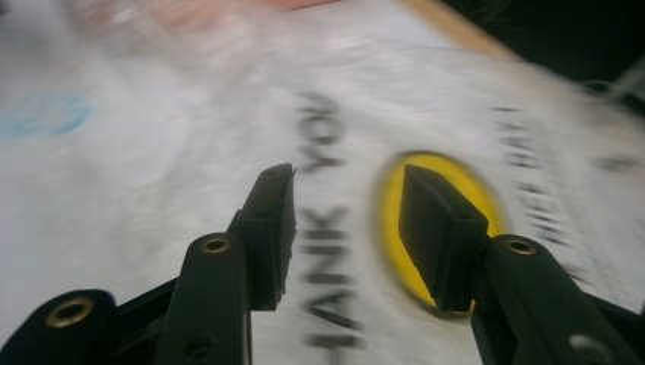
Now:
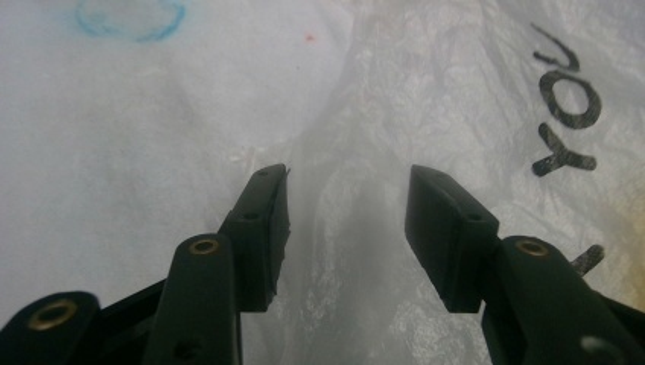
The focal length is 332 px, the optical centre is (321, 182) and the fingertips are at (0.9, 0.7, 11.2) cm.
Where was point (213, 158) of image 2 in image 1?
[109, 200]
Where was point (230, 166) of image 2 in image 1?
[121, 203]
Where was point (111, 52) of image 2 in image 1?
[36, 142]
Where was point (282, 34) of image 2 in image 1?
[153, 118]
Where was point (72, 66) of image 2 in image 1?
[8, 153]
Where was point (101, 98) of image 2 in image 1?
[29, 170]
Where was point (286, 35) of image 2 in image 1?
[156, 118]
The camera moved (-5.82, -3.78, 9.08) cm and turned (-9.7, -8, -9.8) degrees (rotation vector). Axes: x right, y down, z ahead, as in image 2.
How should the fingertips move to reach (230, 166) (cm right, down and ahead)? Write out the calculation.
In image 1: (121, 203)
Lens distortion: small
Corrected for the turn = (121, 203) rotated by (9.7, 8, 9.8) degrees = (182, 119)
Shift in x = 182 - 230 = -48 px
Pixels from centre = 182 - 321 = -139 px
Depth = (focal length * move right - pixels from centre * move ahead) / shift = (332 * (-5.82) - (-139) * 9.08) / (-48) = (-1932.24 - (-1262.12)) / (-48) = -670.12 / (-48) = 14.0 cm
Right of the camera = (x - centre x) * depth / focal length = (230 - 321) * 14.0 / 332 = -3.8 cm
Down from the camera = (y - centre y) * depth / focal length = (166 - 182) * 14.0 / 332 = -0.7 cm
Offset = (right, down, depth) - fingertips = (-3.8, -0.7, 14.0) - (0.9, 0.7, 11.2) = (-4.7, -1.4, 2.8) cm
Would closing now pinch that exact spot? no
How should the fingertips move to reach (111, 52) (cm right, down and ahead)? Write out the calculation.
In image 1: (36, 142)
Lens distortion: small
Corrected for the turn = (36, 142) rotated by (9.7, 8, 9.8) degrees = (112, 48)
Shift in y = 48 - 52 = -4 px, too small to triangulate
Depth: about 14.5 cm
Right of the camera = (x - centre x) * depth / focal length = (111 - 321) * 14.5 / 332 = -9.2 cm
Down from the camera = (y - centre y) * depth / focal length = (52 - 182) * 14.5 / 332 = -5.7 cm
Offset = (right, down, depth) - fingertips = (-9.2, -5.7, 14.5) - (0.9, 0.7, 11.2) = (-10.1, -6.4, 3.3) cm
Would closing now pinch that exact spot? no
